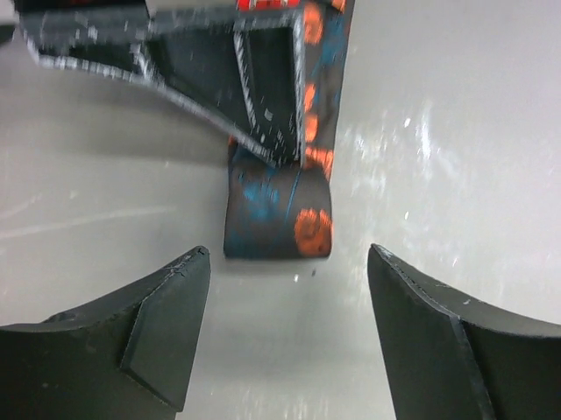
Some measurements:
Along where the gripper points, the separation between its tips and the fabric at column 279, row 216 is 1.1 inches.
